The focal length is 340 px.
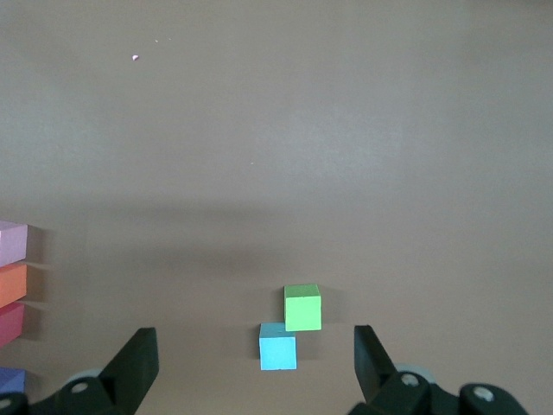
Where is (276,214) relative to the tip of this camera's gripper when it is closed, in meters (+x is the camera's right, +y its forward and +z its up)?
(0.008, 0.432, 0.049)

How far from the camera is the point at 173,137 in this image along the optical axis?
0.582 meters

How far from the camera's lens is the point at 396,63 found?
569 mm

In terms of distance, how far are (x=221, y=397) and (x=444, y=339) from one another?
17.14 inches

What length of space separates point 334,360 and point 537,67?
0.629 metres

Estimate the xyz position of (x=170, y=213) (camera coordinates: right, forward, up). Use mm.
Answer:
(-192, 596, -8)

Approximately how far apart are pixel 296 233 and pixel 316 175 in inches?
4.33

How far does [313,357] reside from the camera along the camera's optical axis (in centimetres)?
62.5

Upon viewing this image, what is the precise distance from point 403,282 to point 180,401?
47.9 centimetres

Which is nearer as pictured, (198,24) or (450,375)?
(198,24)

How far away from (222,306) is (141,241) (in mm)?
188

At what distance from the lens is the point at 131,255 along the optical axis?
60.4 cm

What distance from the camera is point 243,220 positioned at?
59.7cm

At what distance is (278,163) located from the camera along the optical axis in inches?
23.09

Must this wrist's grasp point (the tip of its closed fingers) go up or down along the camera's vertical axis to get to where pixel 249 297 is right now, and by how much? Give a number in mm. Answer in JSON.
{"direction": "down", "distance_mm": 103}

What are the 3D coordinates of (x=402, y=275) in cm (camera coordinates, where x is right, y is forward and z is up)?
(22.6, 60.9, -12.1)

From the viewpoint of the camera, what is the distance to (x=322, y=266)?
607 mm

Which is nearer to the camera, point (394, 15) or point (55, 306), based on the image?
point (394, 15)

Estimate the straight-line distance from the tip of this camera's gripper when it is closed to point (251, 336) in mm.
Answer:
492

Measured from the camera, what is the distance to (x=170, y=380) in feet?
2.064

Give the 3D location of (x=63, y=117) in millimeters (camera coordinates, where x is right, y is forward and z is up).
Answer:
(-375, 577, 160)

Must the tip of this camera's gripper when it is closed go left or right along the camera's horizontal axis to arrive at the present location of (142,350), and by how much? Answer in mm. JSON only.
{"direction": "left", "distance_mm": 44}

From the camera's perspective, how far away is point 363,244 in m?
0.602

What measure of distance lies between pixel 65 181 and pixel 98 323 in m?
0.267

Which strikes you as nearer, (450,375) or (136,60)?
(136,60)
